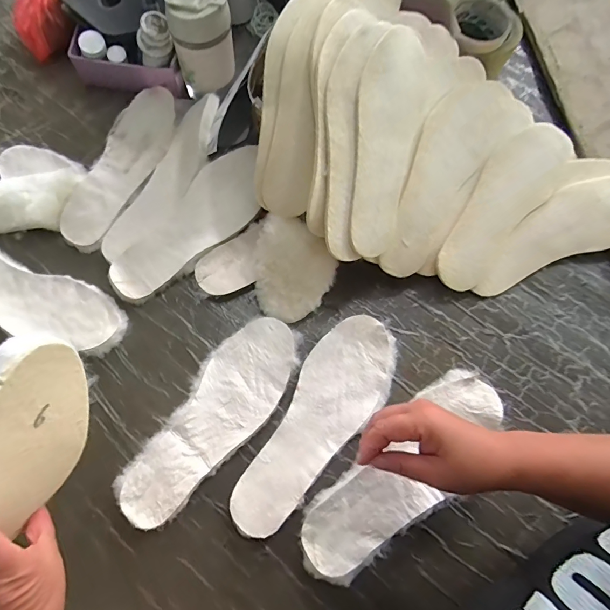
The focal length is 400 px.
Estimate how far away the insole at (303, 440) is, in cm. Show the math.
Opposite edges: (388, 329), (230, 516)
Actual size ≈ 28.6 cm
Size in the image = √((388 - 230)² + (516 - 329)²) = 245 px
Depth = focal length × actual size / size in the image = 400 × 28.6 / 245 = 46.7 cm
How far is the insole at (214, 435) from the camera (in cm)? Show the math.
Opposite edges: (285, 325), (134, 527)
Actual size ≈ 30.0 cm
Size in the image = √((285 - 134)² + (527 - 325)²) = 252 px
Depth = focal length × actual size / size in the image = 400 × 30.0 / 252 = 47.6 cm
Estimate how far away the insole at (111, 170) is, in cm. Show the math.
Opposite edges: (169, 91), (68, 243)
Actual size ≈ 26.6 cm
Size in the image = √((169 - 68)² + (243 - 91)²) = 182 px
Depth = focal length × actual size / size in the image = 400 × 26.6 / 182 = 58.5 cm
